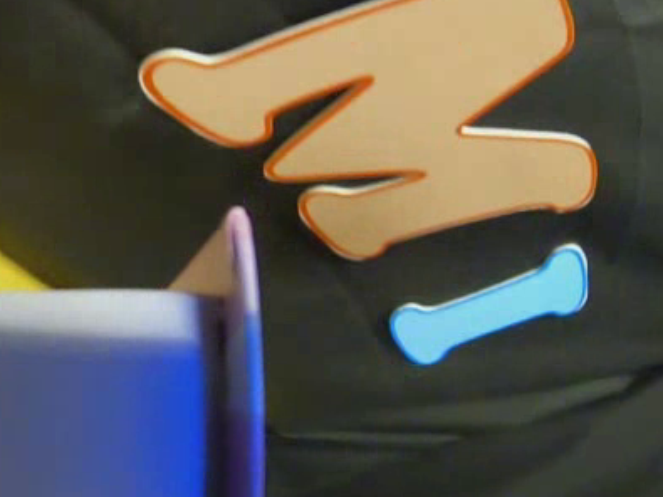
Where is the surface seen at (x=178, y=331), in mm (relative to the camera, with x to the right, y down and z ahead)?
(-21, 13, 71)

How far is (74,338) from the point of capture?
63 mm

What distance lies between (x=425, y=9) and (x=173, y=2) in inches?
6.05

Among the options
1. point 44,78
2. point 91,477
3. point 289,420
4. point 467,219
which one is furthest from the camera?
point 289,420

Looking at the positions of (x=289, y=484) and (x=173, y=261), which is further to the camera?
(x=289, y=484)

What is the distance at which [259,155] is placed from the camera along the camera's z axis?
0.423 m

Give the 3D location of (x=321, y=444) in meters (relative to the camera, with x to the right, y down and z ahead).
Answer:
(-0.001, 0.421, 0.996)

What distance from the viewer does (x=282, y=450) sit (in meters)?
1.010

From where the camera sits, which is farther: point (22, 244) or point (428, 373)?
point (428, 373)

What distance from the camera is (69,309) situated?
0.214 ft

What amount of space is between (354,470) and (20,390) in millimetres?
1075

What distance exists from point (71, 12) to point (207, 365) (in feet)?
1.075

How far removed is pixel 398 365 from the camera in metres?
0.773

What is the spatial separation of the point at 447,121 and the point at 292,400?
611mm

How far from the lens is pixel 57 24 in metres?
0.301

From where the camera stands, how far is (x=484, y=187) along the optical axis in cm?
47.7

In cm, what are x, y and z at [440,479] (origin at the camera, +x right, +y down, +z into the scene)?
(25.1, 47.4, 96.6)

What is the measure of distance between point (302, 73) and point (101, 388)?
0.324m

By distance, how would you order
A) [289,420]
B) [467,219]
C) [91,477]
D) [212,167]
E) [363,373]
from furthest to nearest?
[289,420] → [363,373] → [467,219] → [212,167] → [91,477]

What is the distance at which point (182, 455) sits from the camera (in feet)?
0.211

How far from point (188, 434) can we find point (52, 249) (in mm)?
550

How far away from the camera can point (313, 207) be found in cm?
49.0
